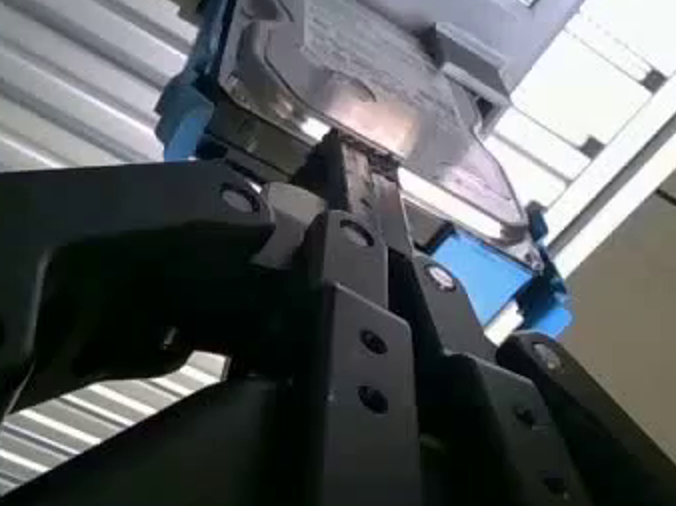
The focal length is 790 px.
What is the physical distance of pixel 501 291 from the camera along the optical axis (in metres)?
0.211

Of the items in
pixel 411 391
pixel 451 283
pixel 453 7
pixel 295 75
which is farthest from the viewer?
pixel 453 7

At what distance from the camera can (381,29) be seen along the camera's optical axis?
297mm

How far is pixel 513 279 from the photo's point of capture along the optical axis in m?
0.209

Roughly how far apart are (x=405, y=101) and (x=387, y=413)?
0.539 feet

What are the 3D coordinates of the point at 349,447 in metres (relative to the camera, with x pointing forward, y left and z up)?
(0.074, -0.001, -0.018)

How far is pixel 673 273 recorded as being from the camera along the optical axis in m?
1.419

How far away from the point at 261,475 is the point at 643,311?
4.952 feet

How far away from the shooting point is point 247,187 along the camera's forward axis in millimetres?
112

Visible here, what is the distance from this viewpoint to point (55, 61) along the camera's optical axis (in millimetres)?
331

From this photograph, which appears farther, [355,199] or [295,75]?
[295,75]

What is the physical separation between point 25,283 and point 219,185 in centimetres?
3.7

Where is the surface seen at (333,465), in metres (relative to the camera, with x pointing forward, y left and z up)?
(0.071, 0.000, -0.019)

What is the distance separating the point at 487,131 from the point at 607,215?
108 mm

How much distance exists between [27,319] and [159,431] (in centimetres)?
1.6

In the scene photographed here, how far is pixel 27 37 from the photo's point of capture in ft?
1.062

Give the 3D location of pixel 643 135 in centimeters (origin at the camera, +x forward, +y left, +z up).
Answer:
(36.2, -14.0, 5.5)

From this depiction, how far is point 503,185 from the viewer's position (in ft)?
0.752

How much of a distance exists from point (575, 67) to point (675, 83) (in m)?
0.047

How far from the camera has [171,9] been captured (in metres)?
0.320

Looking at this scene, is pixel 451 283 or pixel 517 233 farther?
pixel 517 233

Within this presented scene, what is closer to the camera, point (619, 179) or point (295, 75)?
point (295, 75)

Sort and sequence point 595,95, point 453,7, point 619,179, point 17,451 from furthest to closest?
point 17,451
point 619,179
point 595,95
point 453,7
